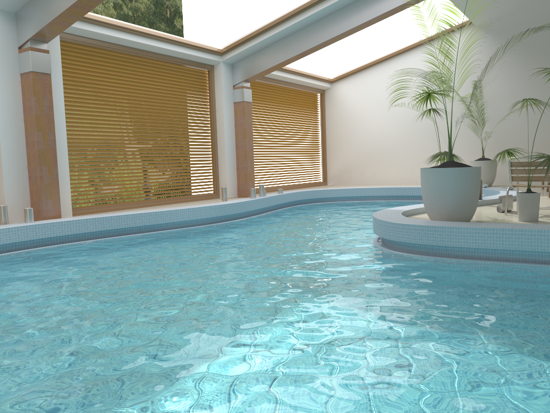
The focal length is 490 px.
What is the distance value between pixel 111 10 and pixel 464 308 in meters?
19.5

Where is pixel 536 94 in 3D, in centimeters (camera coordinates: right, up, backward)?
(656, 281, -1235)

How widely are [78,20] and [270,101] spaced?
6242 mm

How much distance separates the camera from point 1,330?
10.6ft

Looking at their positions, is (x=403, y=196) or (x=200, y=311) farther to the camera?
(x=403, y=196)

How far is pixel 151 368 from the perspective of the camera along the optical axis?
253 cm

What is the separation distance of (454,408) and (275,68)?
31.7ft

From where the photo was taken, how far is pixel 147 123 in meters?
9.87

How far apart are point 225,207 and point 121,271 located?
3.97 meters

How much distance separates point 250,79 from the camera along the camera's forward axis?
11210mm

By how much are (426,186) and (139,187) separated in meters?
6.05

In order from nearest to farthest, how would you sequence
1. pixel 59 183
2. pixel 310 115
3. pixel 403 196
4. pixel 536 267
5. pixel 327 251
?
1. pixel 536 267
2. pixel 327 251
3. pixel 59 183
4. pixel 403 196
5. pixel 310 115

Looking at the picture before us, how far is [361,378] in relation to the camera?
7.61ft

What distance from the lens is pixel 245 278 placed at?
4.43 m

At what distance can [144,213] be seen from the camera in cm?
769

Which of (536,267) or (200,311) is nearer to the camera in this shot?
(200,311)

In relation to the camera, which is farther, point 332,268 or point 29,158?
point 29,158

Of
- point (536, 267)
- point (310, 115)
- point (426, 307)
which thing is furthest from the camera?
point (310, 115)

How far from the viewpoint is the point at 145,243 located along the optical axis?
6.77m

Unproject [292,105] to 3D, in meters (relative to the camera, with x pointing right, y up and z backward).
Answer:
(0.50, 2.95, -14.40)

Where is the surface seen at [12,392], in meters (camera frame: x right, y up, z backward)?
(-1.23, -0.87, -2.31)

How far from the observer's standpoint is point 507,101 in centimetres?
1273

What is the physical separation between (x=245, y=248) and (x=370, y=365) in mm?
3673
